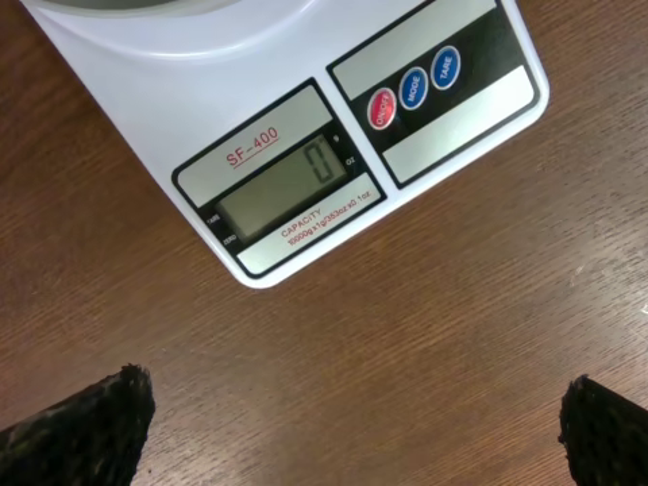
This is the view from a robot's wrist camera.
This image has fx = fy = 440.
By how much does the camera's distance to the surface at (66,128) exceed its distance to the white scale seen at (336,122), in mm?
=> 27mm
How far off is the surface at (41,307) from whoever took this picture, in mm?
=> 218mm
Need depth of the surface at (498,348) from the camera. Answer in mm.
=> 214mm
